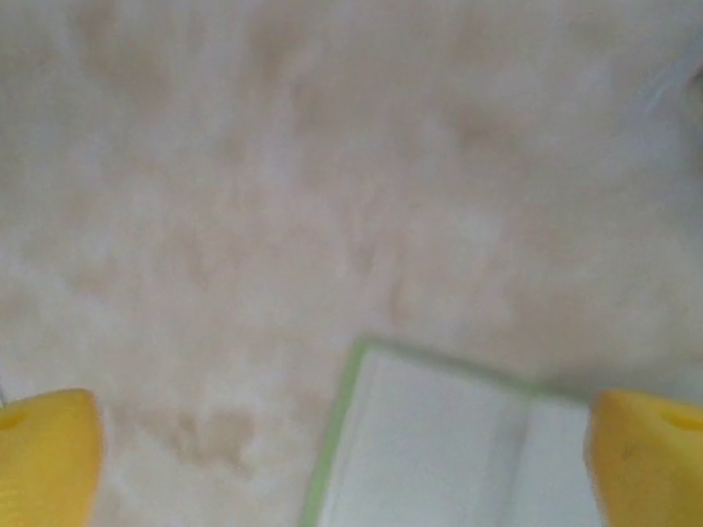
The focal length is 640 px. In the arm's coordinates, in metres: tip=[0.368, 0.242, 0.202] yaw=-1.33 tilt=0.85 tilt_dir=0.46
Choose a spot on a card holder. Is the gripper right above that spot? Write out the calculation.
Card holder: pixel (457, 476)
Going straight down, the gripper lands at: (454, 430)
Offset right in the picture ≈ 0.001 m
Offset up in the picture ≈ -0.019 m
Picture right, in the arm's axes = (cos(yaw), sin(yaw)) = (cos(-1.33), sin(-1.33)) = (0.238, -0.971)
Picture up, in the arm's axes = (-sin(yaw), cos(yaw)) = (0.971, 0.238)
Move = offset right × picture right + offset up × picture up = 0.001 × (0.238, -0.971) + (-0.019) × (0.971, 0.238) = (-0.018, -0.005) m
Goal = tip + move = (0.368, 0.242) + (-0.018, -0.005) = (0.350, 0.237) m
Distance to move = √((-0.018)² + (-0.005)²) = 0.019 m
Lined up (within 0.02 m)? 0.019 < 0.02, so yes
